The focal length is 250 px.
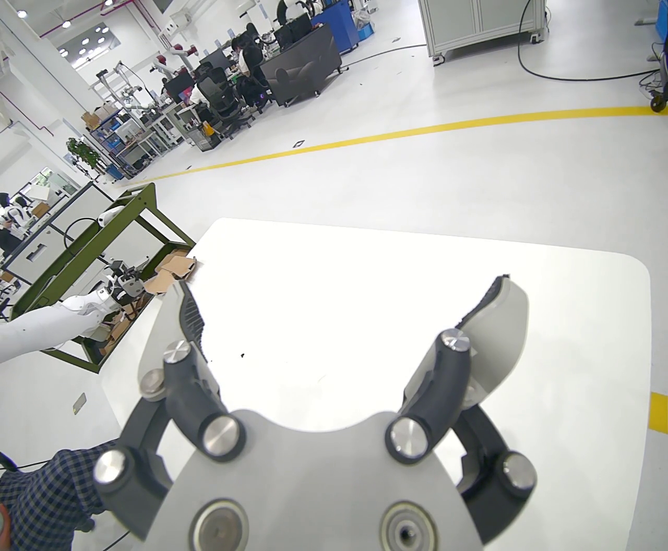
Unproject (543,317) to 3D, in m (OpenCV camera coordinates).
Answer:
(0.264, 0.071, 0.287)

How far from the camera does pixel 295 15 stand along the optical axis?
3.028 meters

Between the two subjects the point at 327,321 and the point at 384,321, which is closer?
the point at 384,321

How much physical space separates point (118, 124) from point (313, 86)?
3460mm

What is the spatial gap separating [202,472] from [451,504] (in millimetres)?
54

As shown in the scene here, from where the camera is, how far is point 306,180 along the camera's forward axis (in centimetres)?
209.8

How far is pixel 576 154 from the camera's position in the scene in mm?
1102

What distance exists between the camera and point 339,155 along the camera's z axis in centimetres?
212.8

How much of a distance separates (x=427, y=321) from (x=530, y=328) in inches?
4.82

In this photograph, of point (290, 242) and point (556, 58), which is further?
point (556, 58)

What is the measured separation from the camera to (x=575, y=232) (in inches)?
35.30

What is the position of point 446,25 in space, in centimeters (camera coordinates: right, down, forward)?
(110.5, -216.8, 214.5)

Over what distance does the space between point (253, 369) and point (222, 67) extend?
4.078 m

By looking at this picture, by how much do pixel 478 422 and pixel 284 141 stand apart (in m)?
3.200

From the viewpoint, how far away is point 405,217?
1356mm

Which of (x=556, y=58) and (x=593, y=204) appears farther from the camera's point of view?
(x=556, y=58)

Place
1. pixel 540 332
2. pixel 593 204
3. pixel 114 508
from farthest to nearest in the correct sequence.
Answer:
pixel 593 204, pixel 540 332, pixel 114 508

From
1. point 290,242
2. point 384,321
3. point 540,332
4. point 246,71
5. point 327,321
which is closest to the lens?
point 540,332

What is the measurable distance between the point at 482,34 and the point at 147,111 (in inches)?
197.22

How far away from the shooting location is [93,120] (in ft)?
12.294

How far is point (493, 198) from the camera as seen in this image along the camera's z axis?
3.850 ft

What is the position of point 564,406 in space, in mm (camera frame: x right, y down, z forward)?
(244, 152, 231)

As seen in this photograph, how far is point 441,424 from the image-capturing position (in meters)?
0.061
